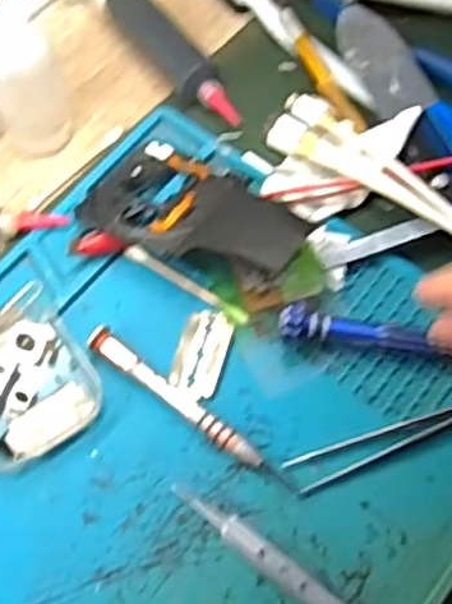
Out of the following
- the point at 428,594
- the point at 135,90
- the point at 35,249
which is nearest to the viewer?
the point at 428,594

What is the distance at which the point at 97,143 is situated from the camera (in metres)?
0.430

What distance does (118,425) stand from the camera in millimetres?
354

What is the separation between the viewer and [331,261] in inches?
15.06

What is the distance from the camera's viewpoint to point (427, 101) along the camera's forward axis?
0.418 meters

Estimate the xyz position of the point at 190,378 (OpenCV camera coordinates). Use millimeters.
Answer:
(-16, 34, 361)

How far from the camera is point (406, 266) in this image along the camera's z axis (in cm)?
38.8

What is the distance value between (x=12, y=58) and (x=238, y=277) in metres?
0.145

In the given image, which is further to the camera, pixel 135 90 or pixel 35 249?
pixel 135 90

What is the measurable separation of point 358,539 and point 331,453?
0.037 m

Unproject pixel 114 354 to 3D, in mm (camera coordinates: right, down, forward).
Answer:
(-50, 24, 360)

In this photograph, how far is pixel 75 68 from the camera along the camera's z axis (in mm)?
457

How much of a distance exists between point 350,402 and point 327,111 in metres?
0.153

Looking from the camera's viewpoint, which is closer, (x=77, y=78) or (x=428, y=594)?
(x=428, y=594)

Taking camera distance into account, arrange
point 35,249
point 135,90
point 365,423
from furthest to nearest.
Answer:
point 135,90 → point 35,249 → point 365,423

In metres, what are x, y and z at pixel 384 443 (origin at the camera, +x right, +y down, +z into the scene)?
(0.068, 0.061, 0.349)

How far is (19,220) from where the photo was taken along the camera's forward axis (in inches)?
15.58

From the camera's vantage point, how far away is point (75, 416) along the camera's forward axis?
35.2 cm

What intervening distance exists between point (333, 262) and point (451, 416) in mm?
88

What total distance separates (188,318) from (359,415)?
8.9 cm

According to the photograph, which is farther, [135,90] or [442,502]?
[135,90]

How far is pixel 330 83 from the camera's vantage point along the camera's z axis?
0.429 metres

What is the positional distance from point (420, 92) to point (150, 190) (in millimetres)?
146
